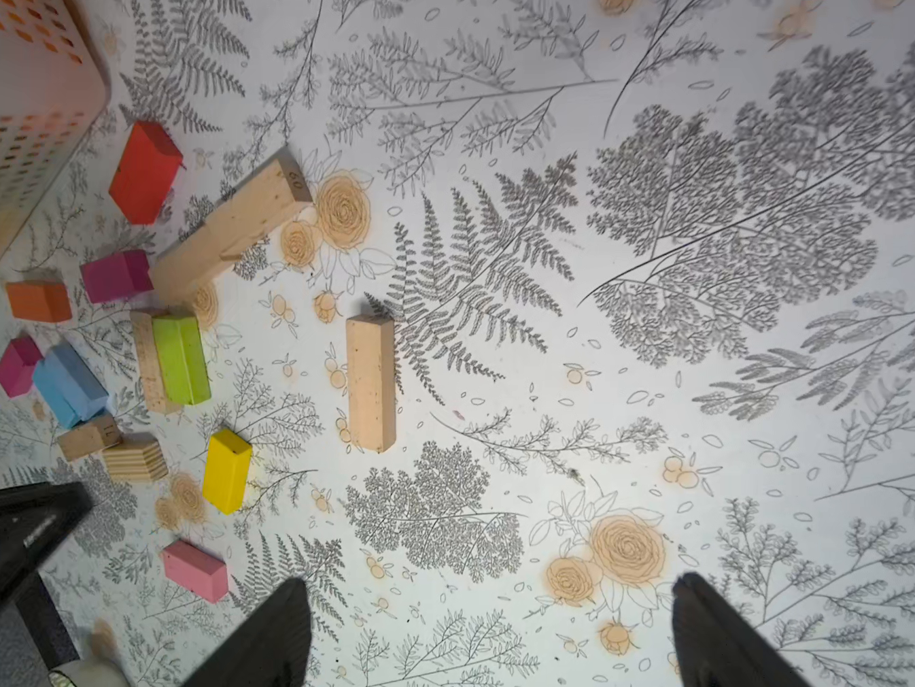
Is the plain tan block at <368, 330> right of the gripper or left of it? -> left
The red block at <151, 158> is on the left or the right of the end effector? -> left
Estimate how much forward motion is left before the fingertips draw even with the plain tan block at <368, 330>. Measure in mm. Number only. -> 175
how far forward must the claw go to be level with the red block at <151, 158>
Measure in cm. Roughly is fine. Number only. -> 25
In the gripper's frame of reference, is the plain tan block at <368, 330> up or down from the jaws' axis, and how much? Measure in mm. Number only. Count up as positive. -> -25
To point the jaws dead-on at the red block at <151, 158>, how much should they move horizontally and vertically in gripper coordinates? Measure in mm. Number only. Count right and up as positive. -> [-223, 54]
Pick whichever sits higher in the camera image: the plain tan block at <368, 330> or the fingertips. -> the plain tan block at <368, 330>
